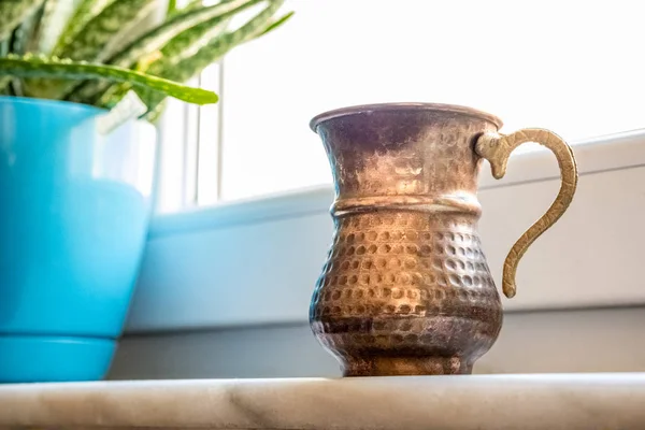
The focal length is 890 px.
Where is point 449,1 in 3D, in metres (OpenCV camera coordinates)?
(0.10, -0.17, 0.70)

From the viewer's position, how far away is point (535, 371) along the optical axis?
1.80 feet

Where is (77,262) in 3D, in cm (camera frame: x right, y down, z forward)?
(-18, 3, 65)

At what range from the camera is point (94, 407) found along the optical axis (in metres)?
0.47

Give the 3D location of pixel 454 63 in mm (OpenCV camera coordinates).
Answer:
(101, -116, 688)

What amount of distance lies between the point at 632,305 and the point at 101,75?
14.7 inches

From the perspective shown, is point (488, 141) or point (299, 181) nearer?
point (488, 141)

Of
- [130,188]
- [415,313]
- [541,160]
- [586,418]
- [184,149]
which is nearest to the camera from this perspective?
[586,418]

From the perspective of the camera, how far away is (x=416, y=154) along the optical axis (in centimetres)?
42

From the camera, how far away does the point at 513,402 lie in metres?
0.33

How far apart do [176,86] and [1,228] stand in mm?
170

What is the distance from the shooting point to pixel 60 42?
2.35 ft

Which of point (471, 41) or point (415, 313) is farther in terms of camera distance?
point (471, 41)

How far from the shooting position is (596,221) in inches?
20.8

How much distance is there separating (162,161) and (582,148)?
1.42 ft

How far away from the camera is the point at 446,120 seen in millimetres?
424

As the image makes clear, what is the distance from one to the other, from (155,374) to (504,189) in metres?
0.38

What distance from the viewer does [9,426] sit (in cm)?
53

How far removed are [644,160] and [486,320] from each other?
168mm

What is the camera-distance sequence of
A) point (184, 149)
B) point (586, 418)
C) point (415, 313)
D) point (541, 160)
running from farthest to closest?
1. point (184, 149)
2. point (541, 160)
3. point (415, 313)
4. point (586, 418)

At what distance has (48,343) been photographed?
2.14 feet

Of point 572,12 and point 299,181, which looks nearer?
point 572,12

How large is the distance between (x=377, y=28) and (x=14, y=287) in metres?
0.35
